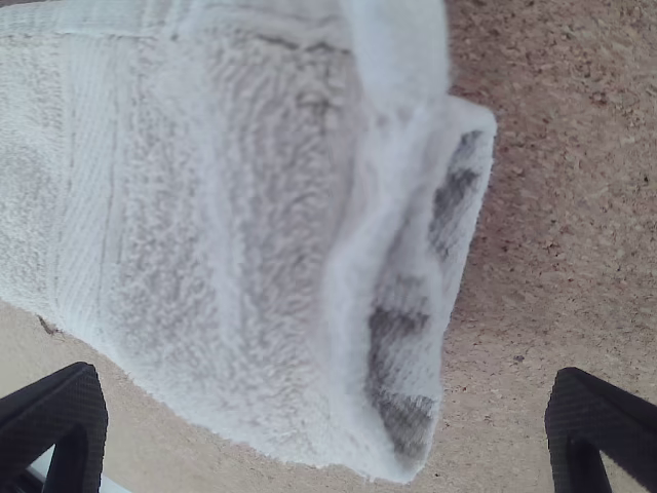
**How much depth separates the spot at [605, 228] from the spot at [122, 395], in centimeters?**
10.5 cm

**What distance is the spot at [439, 444] from the camera at, in centimeters?**
13.8 cm

**Tell me how far it is between the spot at [122, 395] and the spot at [511, 225]. Use centimeters.**
16.2 cm

**Could you check which is nearer to the camera, the spot at [537, 404] or the spot at [624, 39]?**
The spot at [624, 39]

**How far back from the lens is the spot at [609, 154], in centimeters?**
8.8 cm

**Camera distance of the spot at [511, 225], in centimeters?**
10.2 cm

**Checking: how far is the spot at [624, 39] from the spot at [439, 444], in centimeters?**
10.8 cm

